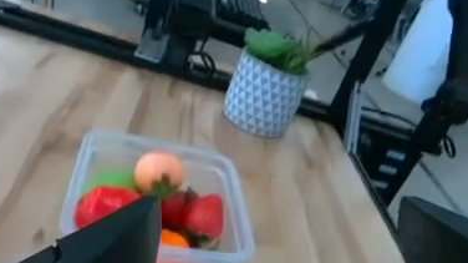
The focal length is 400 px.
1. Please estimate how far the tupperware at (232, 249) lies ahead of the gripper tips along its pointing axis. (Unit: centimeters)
22.3
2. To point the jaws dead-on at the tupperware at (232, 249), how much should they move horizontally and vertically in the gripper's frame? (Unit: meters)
left by 0.023, down by 0.166
